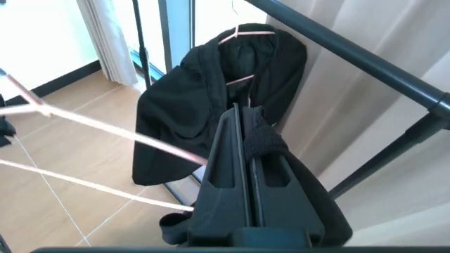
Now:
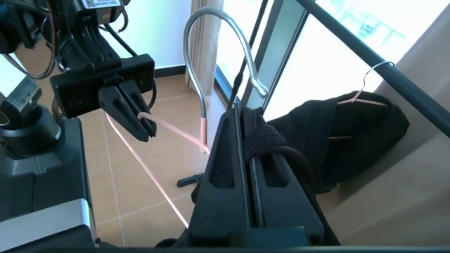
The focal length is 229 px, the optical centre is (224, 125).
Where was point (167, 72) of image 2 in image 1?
[82, 72]
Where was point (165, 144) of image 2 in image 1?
[107, 148]
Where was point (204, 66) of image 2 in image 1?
[116, 52]
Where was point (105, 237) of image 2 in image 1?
out of view
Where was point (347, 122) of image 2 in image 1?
[245, 59]
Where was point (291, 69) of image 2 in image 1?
[201, 28]
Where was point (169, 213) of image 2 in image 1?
[136, 212]
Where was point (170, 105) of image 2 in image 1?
[98, 106]
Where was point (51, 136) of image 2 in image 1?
out of view
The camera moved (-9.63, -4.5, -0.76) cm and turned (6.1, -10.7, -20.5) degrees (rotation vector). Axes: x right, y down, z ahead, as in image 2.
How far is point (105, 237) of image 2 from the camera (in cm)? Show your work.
Same point in image 1: out of view, so can't triangulate
Depth: about 111.8 cm
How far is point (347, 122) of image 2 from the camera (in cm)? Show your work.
Same point in image 1: (245, 59)
Lens distortion: small
With the camera's turn undone = (245, 59) rotated by (-6.1, 10.7, 20.5) degrees = (306, 101)
Shift in x = 306 - 347 = -41 px
Pixels from centre = 306 - 224 = 82 px
Depth = (focal length * move right - pixels from centre * move ahead) / shift = (229 * (-9.63) - 82 * (-0.76)) / (-41) = (-2205.27 - (-62.32)) / (-41) = -2142.95 / (-41) = 52.3 cm
